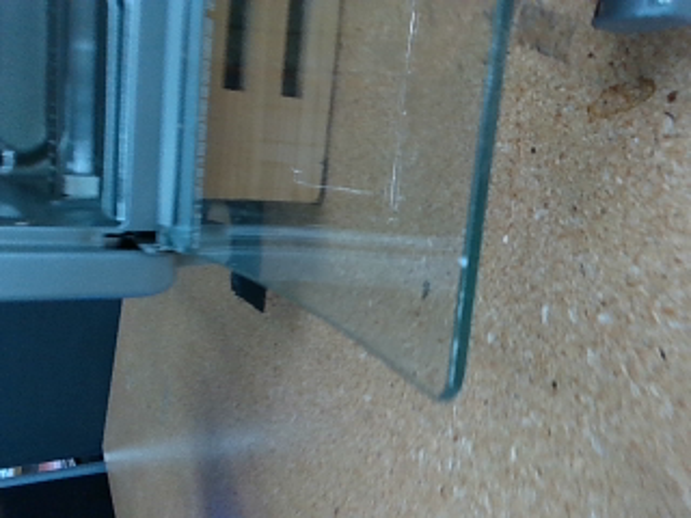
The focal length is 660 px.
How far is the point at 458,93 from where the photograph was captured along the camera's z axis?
0.21 metres

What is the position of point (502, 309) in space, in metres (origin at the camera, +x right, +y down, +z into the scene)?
(0.042, 0.015, 0.193)

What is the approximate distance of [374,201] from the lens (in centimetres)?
25.4

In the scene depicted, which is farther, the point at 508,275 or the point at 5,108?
the point at 5,108

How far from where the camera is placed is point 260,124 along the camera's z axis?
269 mm

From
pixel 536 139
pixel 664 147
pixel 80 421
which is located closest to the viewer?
pixel 664 147

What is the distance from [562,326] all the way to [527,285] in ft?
0.05

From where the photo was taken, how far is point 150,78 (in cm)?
25.0

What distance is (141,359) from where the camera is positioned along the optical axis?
63.8 cm

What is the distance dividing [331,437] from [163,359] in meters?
0.31

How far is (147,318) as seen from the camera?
611 millimetres

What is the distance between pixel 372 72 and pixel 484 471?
5.98 inches

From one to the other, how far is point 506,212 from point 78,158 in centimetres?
24.7

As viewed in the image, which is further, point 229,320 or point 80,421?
point 80,421

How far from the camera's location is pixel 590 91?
166 millimetres

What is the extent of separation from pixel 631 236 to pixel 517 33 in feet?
0.23

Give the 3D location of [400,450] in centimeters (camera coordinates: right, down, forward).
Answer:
(1.6, 7.0, 24.0)

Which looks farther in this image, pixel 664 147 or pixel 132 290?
pixel 132 290

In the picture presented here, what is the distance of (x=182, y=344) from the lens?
1.664ft

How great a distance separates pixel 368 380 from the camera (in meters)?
0.26

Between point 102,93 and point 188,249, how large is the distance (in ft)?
0.50

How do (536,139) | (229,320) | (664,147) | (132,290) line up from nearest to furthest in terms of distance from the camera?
(664,147) < (536,139) < (132,290) < (229,320)

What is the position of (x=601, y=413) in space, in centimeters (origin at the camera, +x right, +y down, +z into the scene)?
(6.0, 3.8, 16.2)
